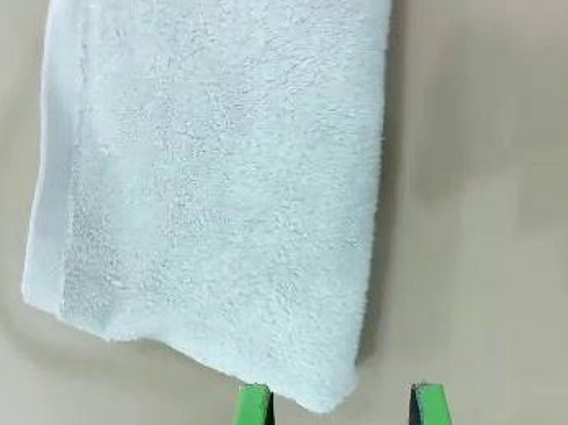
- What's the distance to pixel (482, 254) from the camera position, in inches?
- approx. 8.6 in
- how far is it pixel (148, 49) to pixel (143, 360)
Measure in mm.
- approx. 164 mm
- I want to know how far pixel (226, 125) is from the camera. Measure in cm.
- approx. 25.9 cm
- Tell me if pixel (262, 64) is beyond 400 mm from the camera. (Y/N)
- N
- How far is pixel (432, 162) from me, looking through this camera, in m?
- approx. 0.220 m
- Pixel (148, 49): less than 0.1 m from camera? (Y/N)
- N
